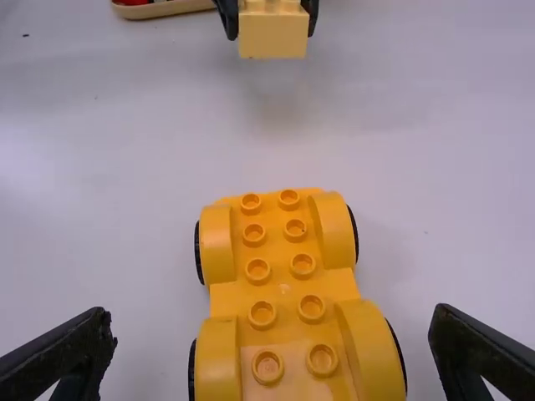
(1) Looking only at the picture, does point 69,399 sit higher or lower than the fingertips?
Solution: In the picture, point 69,399 appears lower than the fingertips.
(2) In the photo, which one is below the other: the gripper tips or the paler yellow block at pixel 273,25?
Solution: In the photo, the gripper tips are below the paler yellow block at pixel 273,25.
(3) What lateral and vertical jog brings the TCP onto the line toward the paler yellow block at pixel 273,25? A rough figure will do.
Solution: Along its own axes, the gripper should go toward the paler yellow block at pixel 273,25 by 1 mm to the right and 81 mm up.
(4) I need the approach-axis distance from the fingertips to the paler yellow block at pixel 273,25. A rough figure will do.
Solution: Measured along the approach axis, the fingertips are short of the paler yellow block at pixel 273,25 by 96 mm.
